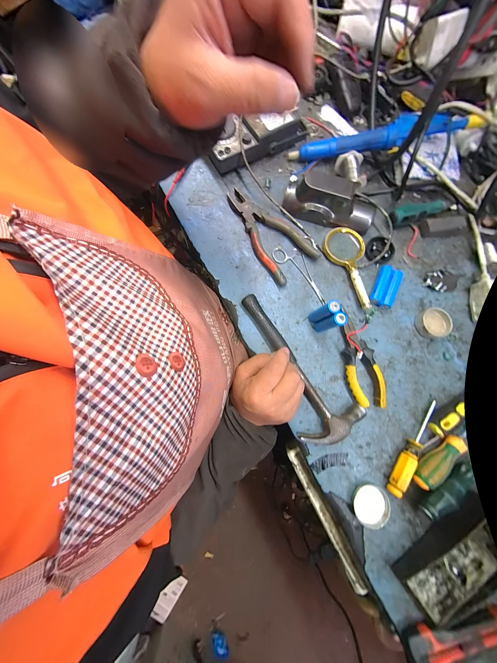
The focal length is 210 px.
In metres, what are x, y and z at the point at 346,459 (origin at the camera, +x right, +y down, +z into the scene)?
(0.144, 0.189, 0.313)

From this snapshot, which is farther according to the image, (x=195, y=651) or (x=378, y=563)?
(x=195, y=651)

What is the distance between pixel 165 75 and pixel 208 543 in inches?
58.21

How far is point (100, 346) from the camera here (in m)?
0.12

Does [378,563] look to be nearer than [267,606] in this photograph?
Yes

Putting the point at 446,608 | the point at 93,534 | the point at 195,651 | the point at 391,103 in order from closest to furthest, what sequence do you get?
1. the point at 93,534
2. the point at 446,608
3. the point at 391,103
4. the point at 195,651

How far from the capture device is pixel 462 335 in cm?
35.2

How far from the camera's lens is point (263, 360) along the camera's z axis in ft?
0.97

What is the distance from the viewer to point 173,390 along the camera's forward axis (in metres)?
0.17

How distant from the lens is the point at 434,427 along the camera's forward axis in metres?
0.30

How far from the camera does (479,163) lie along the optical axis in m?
0.41

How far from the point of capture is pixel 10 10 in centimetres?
75.5

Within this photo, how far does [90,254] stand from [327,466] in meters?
0.38

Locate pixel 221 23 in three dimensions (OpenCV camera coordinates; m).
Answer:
(-0.017, -0.191, 0.132)

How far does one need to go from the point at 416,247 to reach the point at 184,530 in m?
0.58

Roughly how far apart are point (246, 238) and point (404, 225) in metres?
0.28

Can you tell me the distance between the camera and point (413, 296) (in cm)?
36.3

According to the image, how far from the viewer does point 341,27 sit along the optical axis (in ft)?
1.37

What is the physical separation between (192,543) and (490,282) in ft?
1.94

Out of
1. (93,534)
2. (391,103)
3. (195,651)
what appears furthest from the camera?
(195,651)

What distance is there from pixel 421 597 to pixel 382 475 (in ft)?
0.47

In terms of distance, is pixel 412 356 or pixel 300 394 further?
pixel 412 356

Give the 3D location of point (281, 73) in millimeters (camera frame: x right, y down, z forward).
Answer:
(22, -168, 139)
